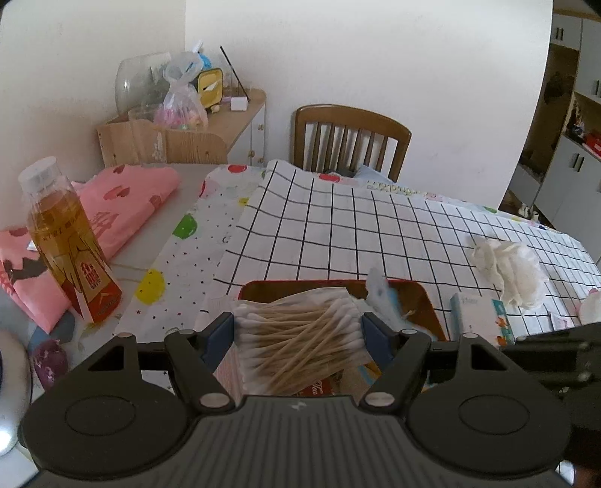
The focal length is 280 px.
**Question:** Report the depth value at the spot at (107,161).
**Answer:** about 56.0 cm

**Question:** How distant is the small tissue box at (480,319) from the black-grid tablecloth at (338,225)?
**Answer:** about 25.2 cm

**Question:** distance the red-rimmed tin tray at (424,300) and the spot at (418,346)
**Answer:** about 19.0 cm

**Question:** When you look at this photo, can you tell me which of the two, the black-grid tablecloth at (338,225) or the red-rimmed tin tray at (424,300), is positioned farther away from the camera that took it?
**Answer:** the black-grid tablecloth

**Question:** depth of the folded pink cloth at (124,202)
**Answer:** about 40.4 cm

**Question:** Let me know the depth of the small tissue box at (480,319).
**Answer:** about 28.3 cm

